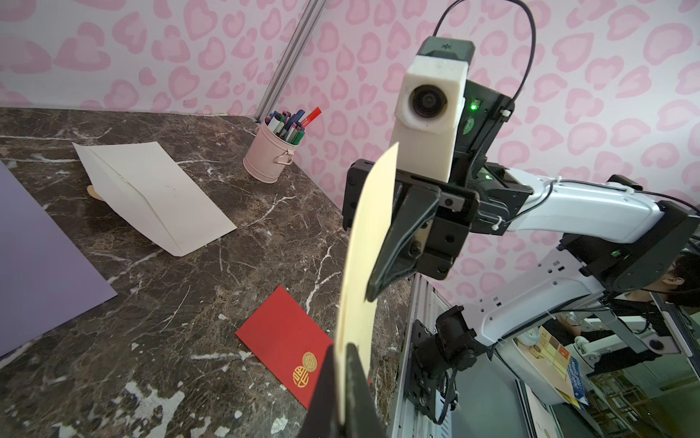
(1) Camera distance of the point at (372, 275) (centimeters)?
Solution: 12.3
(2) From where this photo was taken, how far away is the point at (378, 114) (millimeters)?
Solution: 728
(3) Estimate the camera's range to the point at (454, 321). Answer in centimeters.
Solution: 48.8
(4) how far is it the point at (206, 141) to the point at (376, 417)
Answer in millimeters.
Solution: 630
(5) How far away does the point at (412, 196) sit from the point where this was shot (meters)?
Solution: 0.157
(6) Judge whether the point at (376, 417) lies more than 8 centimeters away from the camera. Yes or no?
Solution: no
